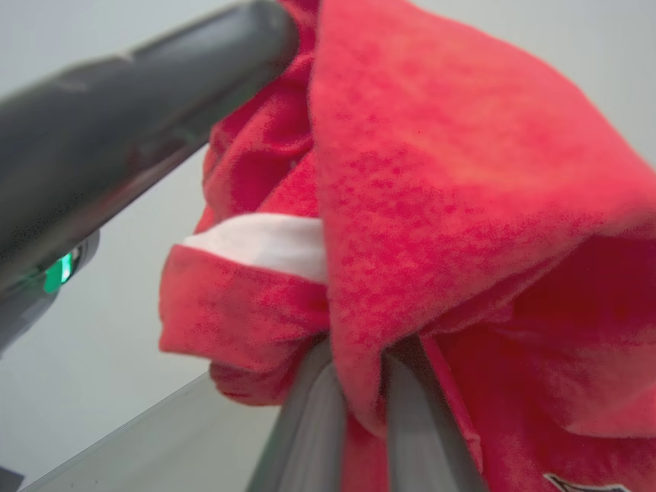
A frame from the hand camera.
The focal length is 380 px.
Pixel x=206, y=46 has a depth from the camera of 6.7 centimetres.
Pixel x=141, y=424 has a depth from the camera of 78.3 centimetres.
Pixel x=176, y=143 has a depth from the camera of 6.8 centimetres.
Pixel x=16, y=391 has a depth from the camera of 59.4 centimetres.
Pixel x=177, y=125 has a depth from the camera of 6.6 centimetres.
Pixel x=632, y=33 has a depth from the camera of 46.8 centimetres.
